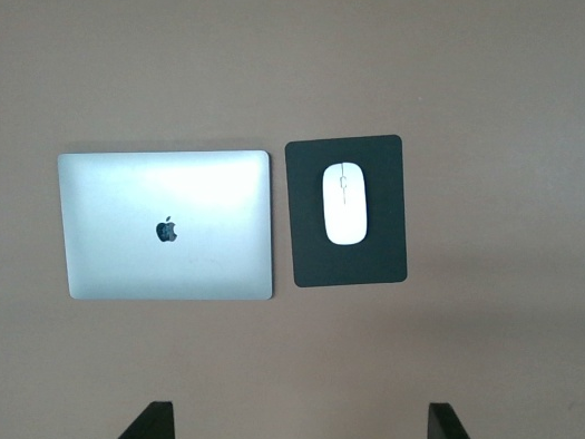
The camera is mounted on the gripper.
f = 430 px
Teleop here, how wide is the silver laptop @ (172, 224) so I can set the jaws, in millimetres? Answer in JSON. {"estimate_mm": 209}
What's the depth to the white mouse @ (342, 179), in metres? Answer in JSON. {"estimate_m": 0.60}
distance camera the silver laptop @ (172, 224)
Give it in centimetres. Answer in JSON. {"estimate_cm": 62}
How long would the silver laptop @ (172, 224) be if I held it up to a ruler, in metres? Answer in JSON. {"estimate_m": 0.30}
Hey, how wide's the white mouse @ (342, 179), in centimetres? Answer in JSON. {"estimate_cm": 6}
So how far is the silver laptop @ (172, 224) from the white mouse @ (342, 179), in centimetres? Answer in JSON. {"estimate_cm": 25}
